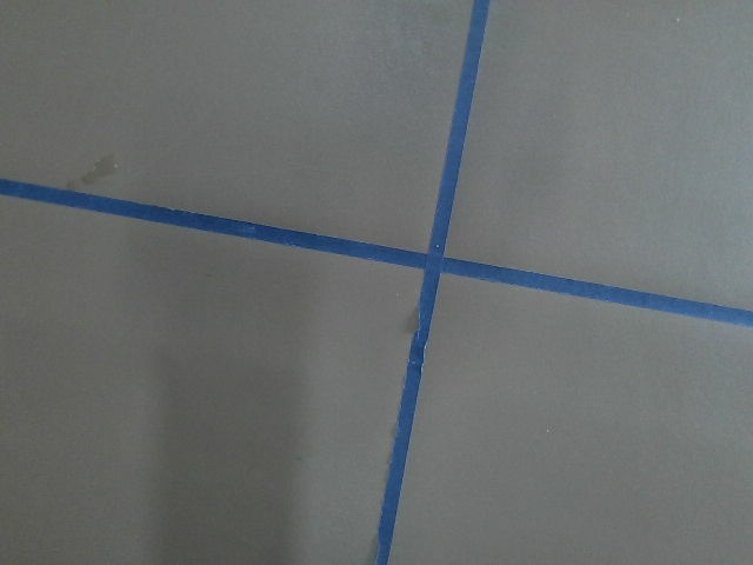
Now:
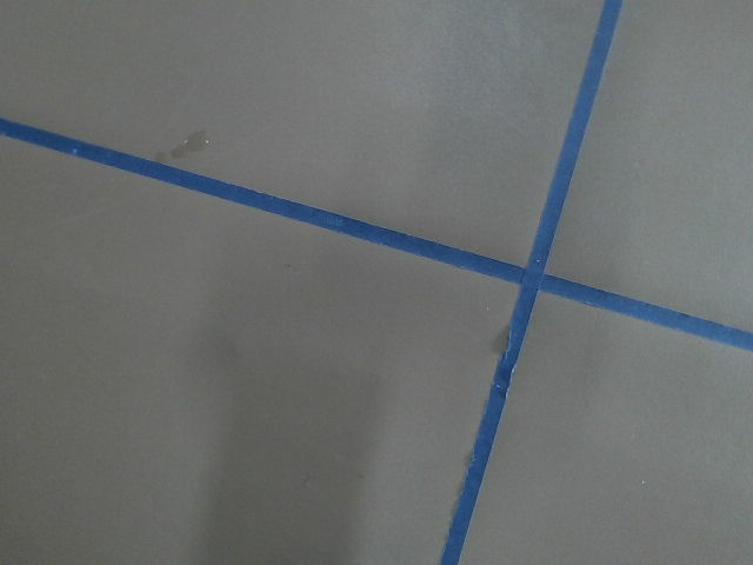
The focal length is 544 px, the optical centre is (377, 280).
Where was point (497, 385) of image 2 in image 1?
[412, 362]
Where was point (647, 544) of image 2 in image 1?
[557, 483]
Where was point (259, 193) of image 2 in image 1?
[172, 210]
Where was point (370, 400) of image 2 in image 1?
[299, 390]
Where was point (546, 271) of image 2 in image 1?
[446, 254]
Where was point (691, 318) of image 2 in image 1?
[576, 282]
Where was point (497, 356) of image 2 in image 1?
[409, 335]
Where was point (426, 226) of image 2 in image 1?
[333, 225]
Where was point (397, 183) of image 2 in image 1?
[301, 187]
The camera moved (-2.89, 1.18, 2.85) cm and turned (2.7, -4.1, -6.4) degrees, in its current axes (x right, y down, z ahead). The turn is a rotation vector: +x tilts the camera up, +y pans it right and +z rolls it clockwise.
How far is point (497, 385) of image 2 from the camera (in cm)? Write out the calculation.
Same point in image 1: (412, 362)
Lens distortion: small
Corrected for the turn = (412, 362) rotated by (-2.7, 4.1, 6.4) degrees = (441, 395)
Disparity in x = 441 - 497 = -56 px
Pixels from centre = 441 - 377 = 64 px
Depth = (focal length · move right - pixels from centre · move ahead) / disparity = (544 · (-2.89) - 64 · 2.85) / (-56) = (-1572.16 - 182.4) / (-56) = -1754.56 / (-56) = 31.3 cm
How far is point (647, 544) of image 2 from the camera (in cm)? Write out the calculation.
Same point in image 1: (557, 483)
Lens distortion: small
Corrected for the turn = (557, 483) rotated by (-2.7, 4.1, 6.4) degrees = (579, 540)
Disparity in x = 579 - 647 = -68 px
Pixels from centre = 579 - 377 = 202 px
Depth = (focal length · move right - pixels from centre · move ahead) / disparity = (544 · (-2.89) - 202 · 2.85) / (-68) = (-1572.16 - 575.7) / (-68) = -2147.86 / (-68) = 31.6 cm
